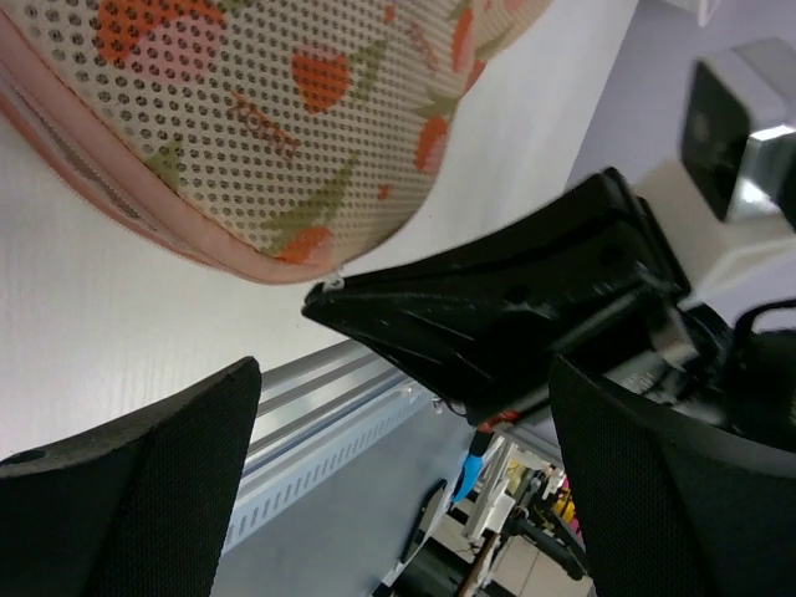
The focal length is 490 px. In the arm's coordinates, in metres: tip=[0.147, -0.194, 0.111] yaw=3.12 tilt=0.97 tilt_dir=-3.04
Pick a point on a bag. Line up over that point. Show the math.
Bag: at (264, 136)
Spot straight below the gripper: (181, 243)
Offset right in the image ≈ 0.003 m
Offset up in the image ≈ 0.059 m
Image right, in the arm's axes = (cos(yaw), sin(yaw)) = (cos(3.12), sin(3.12)) = (-1.000, 0.022)
Image up, in the arm's axes = (-sin(yaw), cos(yaw)) = (-0.022, -1.000)
Move = offset right × image right + offset up × image up = 0.003 × (-1.000, 0.022) + 0.059 × (-0.022, -1.000) = (-0.004, -0.059) m
Target = tip + move = (0.147, -0.194) + (-0.004, -0.059) = (0.143, -0.253) m
Length of the move = √((-0.004)² + (-0.059)²) = 0.059 m
Lined up already (within 0.02 m)? 0.059 ≥ 0.02, so no
